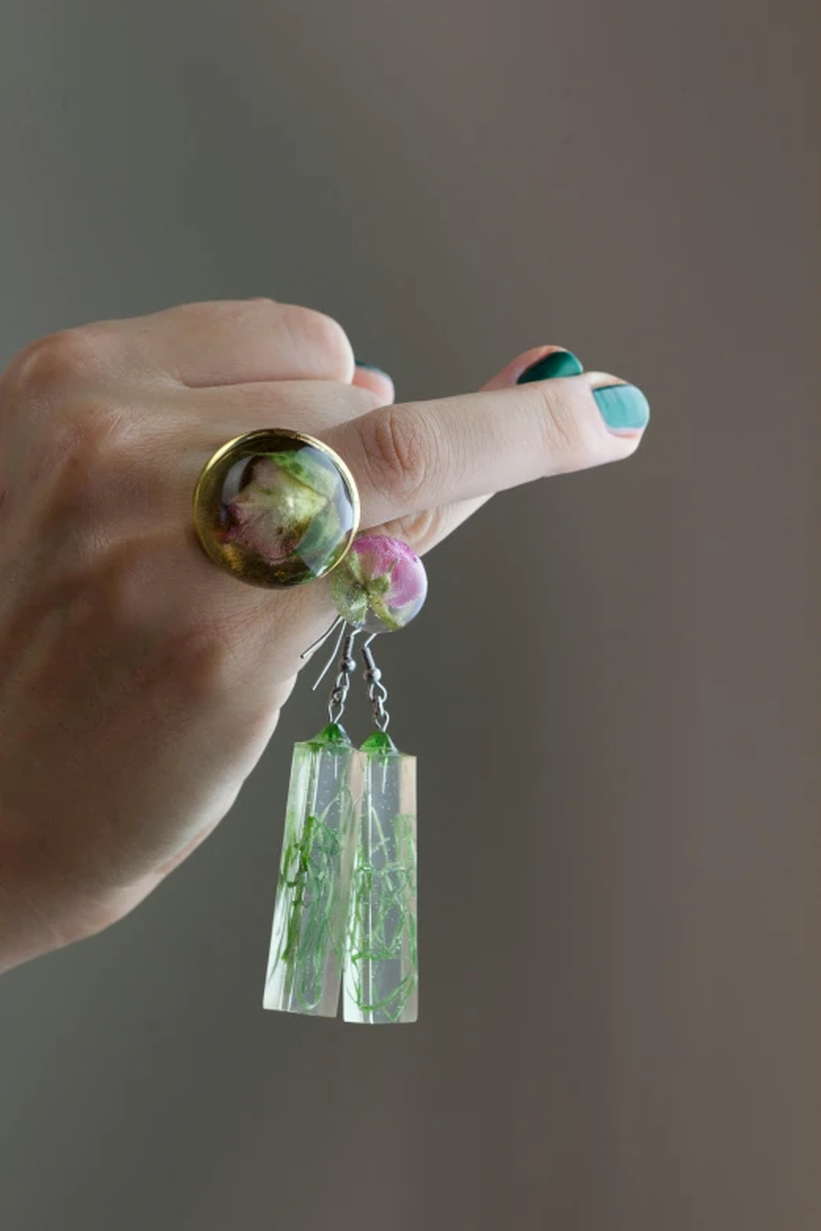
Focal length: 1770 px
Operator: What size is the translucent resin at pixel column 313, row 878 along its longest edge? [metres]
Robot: close to 0.055 m
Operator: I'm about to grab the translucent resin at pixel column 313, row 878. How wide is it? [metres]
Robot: I'd put it at 0.013 m.
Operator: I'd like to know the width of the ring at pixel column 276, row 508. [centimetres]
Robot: Close to 2.8 cm.
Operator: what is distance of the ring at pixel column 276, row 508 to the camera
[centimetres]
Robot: The ring at pixel column 276, row 508 sits about 30.1 cm away.
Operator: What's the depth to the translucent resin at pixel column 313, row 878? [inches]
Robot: About 13.3 in from the camera.
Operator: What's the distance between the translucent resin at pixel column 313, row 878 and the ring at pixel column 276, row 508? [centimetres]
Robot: Estimated: 7.8 cm.
